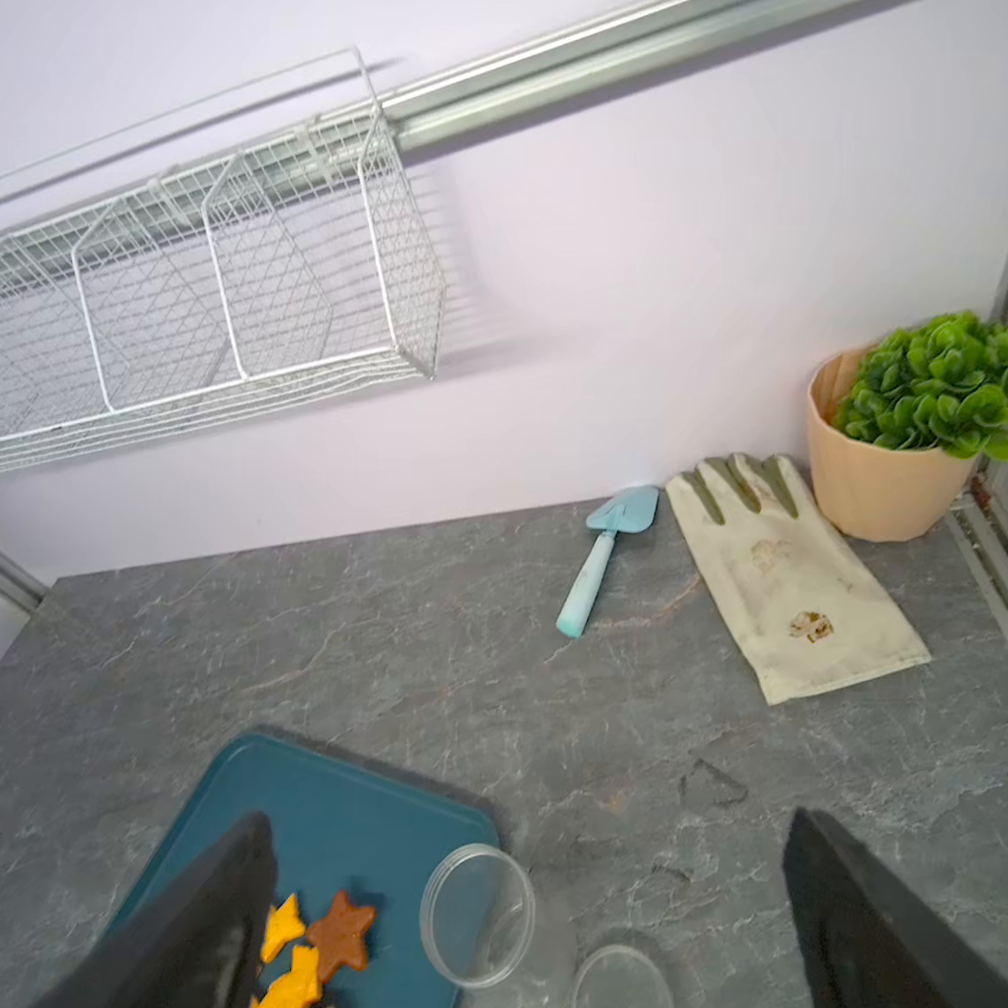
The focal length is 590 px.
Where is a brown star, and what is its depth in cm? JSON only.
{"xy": [338, 930], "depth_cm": 43.1}
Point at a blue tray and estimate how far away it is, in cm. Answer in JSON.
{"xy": [361, 834], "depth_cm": 49.2}
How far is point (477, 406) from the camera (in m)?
0.577
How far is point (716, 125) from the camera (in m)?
0.401
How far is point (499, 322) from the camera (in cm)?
51.2
